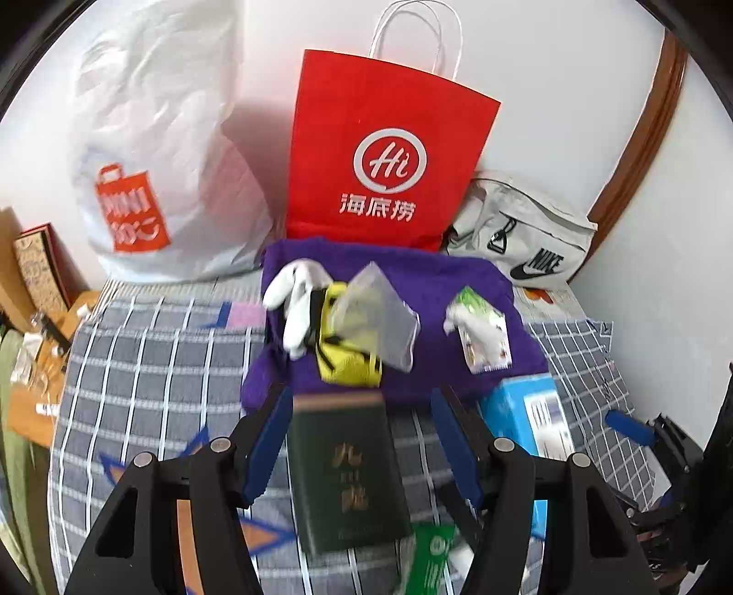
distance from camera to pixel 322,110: 9.0 in.
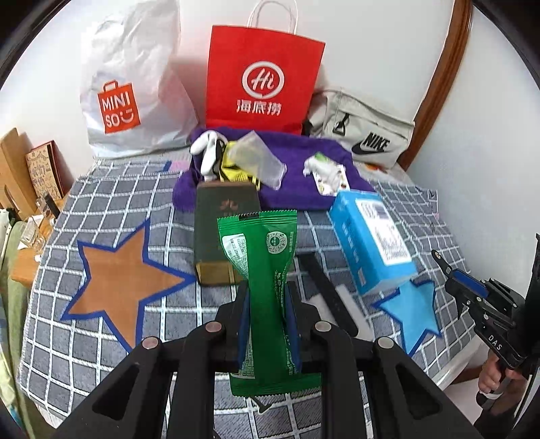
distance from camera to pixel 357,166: 19.3 in.
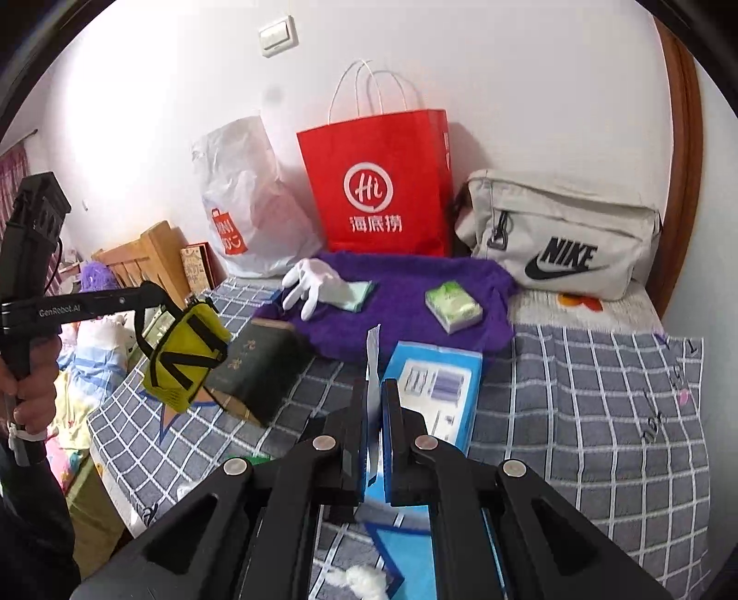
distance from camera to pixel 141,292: 6.6 in.
